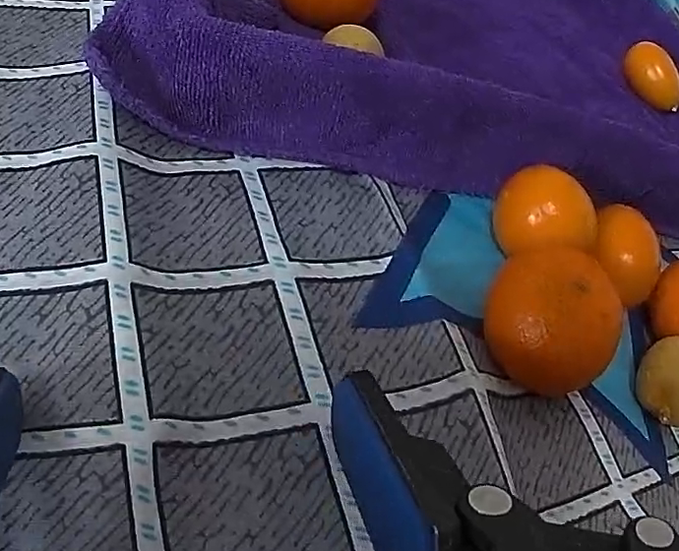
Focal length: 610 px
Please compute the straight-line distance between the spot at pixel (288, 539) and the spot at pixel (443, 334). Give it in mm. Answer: Best guess: 67 mm.
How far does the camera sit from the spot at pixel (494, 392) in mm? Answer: Estimated at 153 mm.
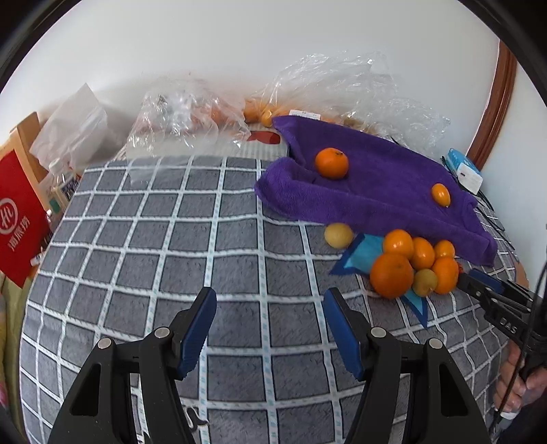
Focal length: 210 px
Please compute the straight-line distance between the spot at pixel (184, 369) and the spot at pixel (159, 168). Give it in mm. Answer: Best guess: 232 mm.
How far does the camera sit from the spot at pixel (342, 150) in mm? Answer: Estimated at 310 mm.
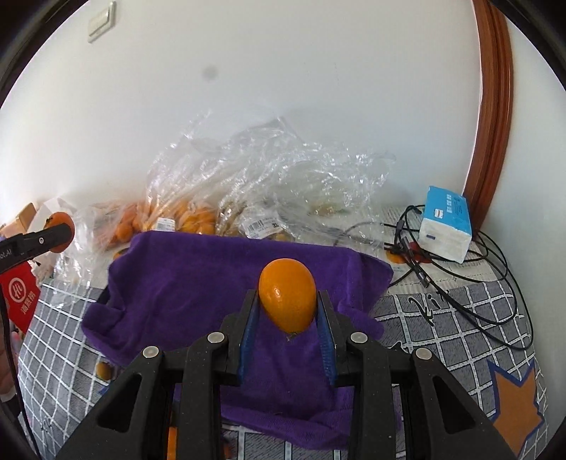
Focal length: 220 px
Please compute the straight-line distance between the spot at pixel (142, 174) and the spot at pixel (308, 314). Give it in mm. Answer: Best guess: 466 mm.
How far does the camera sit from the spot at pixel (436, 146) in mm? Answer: Estimated at 328 mm.
